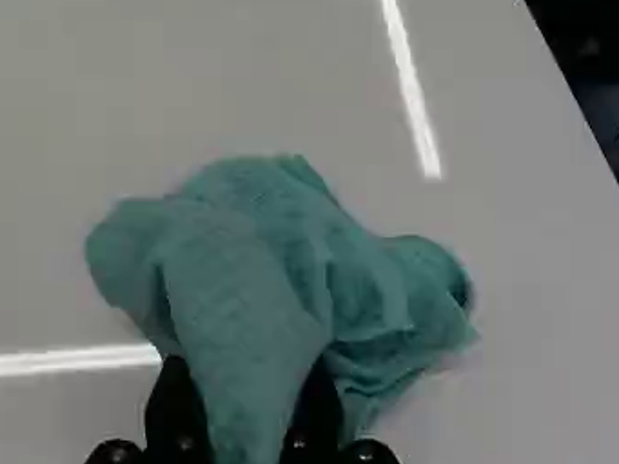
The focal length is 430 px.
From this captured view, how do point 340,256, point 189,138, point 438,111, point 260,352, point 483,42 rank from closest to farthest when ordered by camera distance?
point 260,352 → point 340,256 → point 189,138 → point 438,111 → point 483,42

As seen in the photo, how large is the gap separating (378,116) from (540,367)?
17.0 cm

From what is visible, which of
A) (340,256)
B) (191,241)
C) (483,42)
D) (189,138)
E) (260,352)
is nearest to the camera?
(260,352)

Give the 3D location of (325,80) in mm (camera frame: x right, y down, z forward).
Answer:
(9, -100, 304)

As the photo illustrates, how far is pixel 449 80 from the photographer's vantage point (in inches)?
12.36

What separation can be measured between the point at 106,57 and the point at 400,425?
0.297 meters

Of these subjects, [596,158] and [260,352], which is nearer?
[260,352]

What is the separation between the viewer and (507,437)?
0.710 ft

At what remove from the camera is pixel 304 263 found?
173 mm

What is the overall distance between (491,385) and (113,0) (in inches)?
14.02

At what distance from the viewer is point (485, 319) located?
0.242 meters

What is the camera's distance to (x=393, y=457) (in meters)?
0.123

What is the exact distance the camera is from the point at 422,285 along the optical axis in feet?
0.690

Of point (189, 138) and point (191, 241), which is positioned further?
point (189, 138)

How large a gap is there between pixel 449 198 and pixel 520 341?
0.288ft

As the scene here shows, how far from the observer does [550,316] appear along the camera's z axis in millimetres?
247

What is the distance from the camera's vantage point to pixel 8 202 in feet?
0.784

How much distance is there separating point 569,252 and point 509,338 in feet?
0.212

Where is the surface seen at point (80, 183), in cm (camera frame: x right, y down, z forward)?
(-14.0, -3.0, 25.0)

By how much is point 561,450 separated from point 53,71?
1.220ft

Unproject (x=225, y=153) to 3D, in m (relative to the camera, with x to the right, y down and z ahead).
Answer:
(-0.053, -0.049, 0.271)

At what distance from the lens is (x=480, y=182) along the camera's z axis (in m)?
0.281

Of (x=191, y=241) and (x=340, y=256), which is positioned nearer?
(x=191, y=241)
